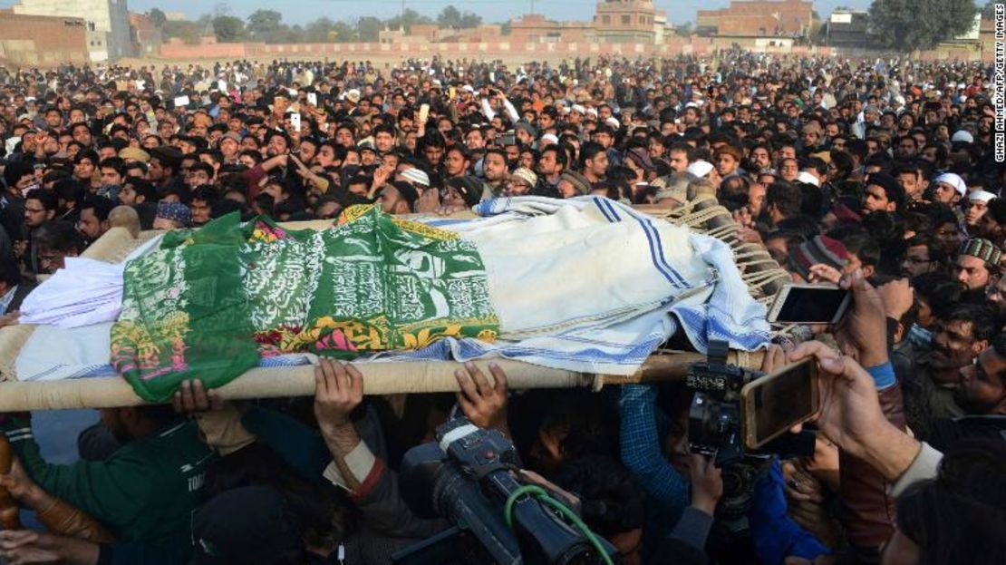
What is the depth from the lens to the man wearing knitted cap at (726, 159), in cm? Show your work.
Opposite edges: (724, 145), (724, 178)
True span parallel to the image plane ≈ 30.5 cm
Span in the image = 178 - 145 = 33 px
Focal length ≈ 800 px
Distance from the camera = focal length * true span / span in the image = 800 * 30.5 / 33 = 739.4 cm
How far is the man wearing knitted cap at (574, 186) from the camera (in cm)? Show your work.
Opposite edges: (556, 186), (591, 186)
True span parallel to the image plane ≈ 26.8 cm
Span in the image = 591 - 556 = 35 px
Distance from the camera = focal length * true span / span in the image = 800 * 26.8 / 35 = 612.6 cm
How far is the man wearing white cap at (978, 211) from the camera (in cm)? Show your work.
Opposite edges: (992, 192), (966, 228)
True span parallel to the image plane ≈ 33.1 cm
Span in the image = sqrt((992 - 966)^2 + (228 - 192)^2) = 44 px
Distance from the camera = focal length * true span / span in the image = 800 * 33.1 / 44 = 601.8 cm
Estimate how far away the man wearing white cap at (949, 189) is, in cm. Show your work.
Opposite edges: (932, 189), (967, 189)
True span parallel to the image plane ≈ 29.1 cm
Span in the image = 967 - 932 = 35 px
Distance from the camera = focal length * true span / span in the image = 800 * 29.1 / 35 = 665.1 cm
